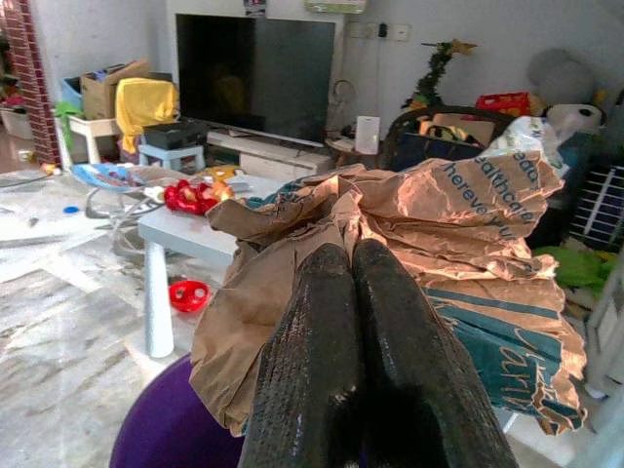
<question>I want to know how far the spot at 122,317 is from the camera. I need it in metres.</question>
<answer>1.325</answer>
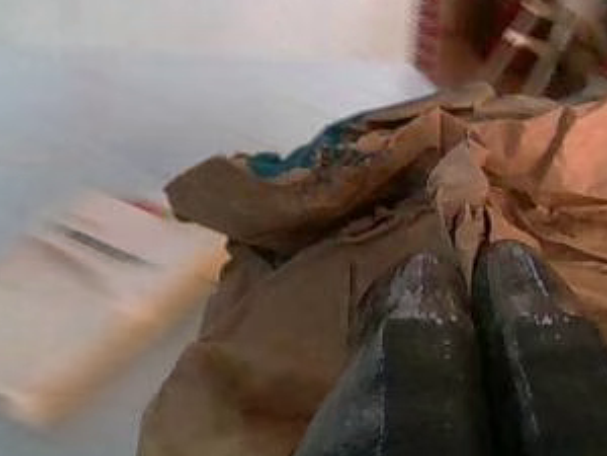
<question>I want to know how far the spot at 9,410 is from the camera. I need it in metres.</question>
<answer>0.322</answer>
